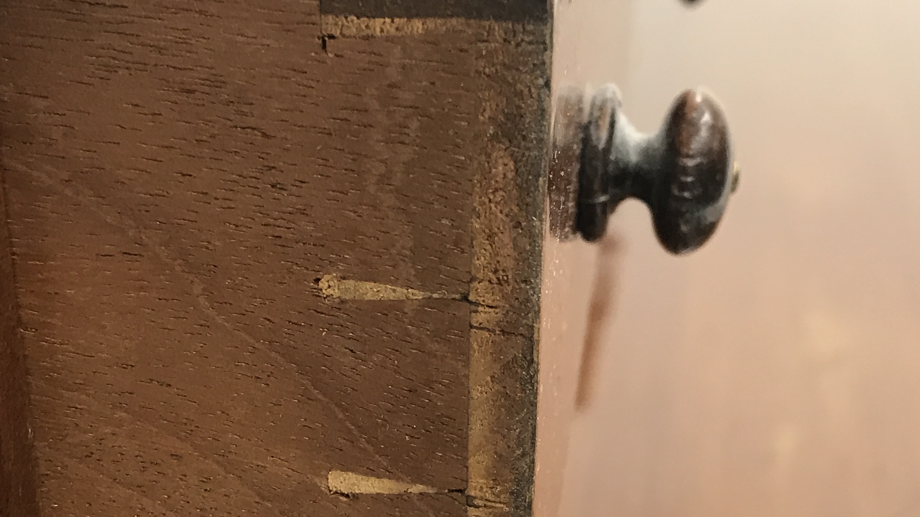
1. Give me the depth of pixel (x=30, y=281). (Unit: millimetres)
Roughly 268 mm from the viewpoint.
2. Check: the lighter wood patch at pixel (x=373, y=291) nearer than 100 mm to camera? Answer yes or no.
no
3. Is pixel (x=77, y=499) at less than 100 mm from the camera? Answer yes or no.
no
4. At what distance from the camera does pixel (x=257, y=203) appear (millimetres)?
About 254 mm.
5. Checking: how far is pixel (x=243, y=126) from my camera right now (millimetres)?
About 249 mm from the camera.
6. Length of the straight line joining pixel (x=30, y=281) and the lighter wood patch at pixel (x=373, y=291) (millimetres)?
About 53 mm.
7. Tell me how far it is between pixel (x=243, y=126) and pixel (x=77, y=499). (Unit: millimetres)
Close to 71 mm.
